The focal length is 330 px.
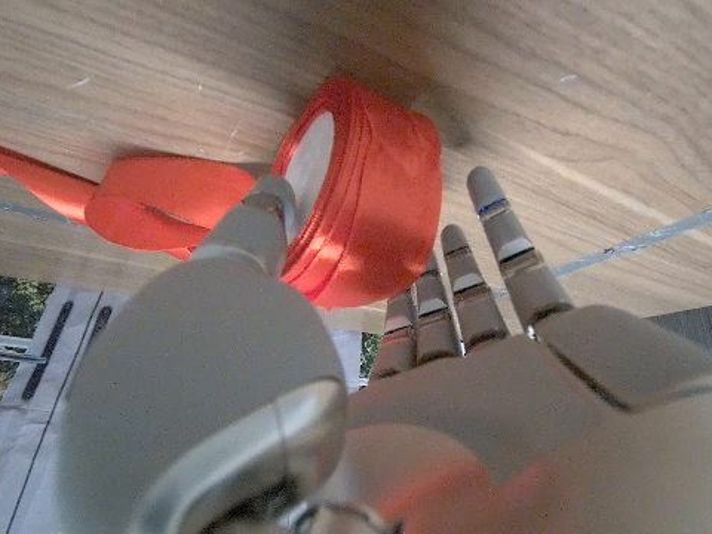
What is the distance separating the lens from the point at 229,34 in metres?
0.142

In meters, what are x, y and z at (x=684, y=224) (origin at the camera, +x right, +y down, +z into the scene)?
(0.238, -0.028, 0.218)

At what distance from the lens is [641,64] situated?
0.126m

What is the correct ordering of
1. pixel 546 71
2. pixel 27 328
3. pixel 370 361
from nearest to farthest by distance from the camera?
pixel 546 71, pixel 27 328, pixel 370 361

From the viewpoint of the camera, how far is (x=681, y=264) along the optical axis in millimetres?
270

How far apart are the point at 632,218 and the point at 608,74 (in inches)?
5.21

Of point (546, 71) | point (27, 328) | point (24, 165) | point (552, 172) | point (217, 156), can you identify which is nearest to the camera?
point (546, 71)

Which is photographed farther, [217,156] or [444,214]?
[444,214]

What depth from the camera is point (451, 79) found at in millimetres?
145

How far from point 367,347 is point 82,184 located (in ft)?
1.671

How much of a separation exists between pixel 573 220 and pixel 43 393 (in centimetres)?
65.1

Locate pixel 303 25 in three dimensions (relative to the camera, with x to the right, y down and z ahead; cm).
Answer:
(-2.0, -8.7, 13.4)

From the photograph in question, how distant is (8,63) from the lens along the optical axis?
170mm

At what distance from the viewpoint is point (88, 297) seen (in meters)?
0.533

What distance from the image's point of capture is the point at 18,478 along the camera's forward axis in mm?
442

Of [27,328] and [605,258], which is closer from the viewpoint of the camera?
[605,258]

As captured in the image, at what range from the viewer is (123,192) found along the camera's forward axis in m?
0.217

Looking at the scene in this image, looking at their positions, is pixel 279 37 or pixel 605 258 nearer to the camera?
pixel 279 37

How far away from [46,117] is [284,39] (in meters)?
0.153

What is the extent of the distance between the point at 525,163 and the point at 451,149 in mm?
45

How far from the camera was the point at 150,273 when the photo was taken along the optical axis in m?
0.438

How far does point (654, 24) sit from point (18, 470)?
0.695m

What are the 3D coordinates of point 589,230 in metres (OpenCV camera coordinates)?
(0.180, -0.026, 0.239)
